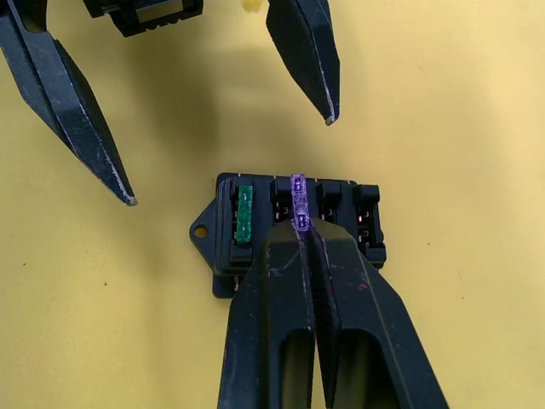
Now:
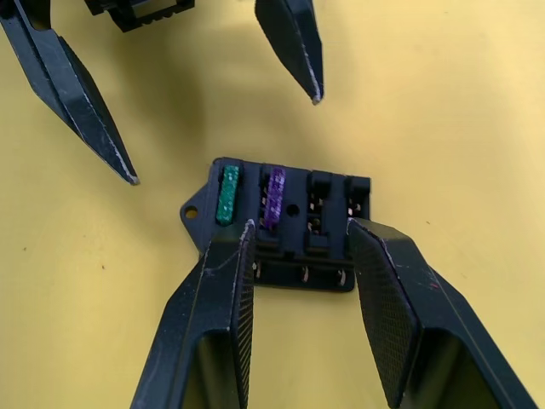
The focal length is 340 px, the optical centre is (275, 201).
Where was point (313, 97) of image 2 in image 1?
[328, 117]
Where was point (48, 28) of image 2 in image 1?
[43, 30]
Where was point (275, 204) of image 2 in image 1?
moved
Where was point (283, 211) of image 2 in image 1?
moved
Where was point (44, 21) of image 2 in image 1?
[39, 23]
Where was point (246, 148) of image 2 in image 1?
[249, 163]
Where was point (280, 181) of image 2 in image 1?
moved
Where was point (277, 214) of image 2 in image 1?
moved
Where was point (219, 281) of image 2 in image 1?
on the gripper
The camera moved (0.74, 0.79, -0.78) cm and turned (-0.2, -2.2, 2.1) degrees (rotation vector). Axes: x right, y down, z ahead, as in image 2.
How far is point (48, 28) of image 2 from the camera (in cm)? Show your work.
In image 1: (43, 30)
Lens distortion: small
With the camera's turn undone = (43, 30) rotated by (0.2, 2.2, -2.1) degrees = (55, 41)
Shift in y = 41 - 28 = 13 px
Pixels from centre = 41 - 201 = -160 px
Depth = (focal length * move down - pixels from centre * move ahead) / shift = (340 * 0.79 - (-160) * (-0.78)) / 13 = (268.6 - 124.8) / 13 = 143.8 / 13 = 11.1 cm
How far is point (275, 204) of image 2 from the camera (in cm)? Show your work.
In image 1: it moved, so can't triangulate
Depth: about 13.3 cm
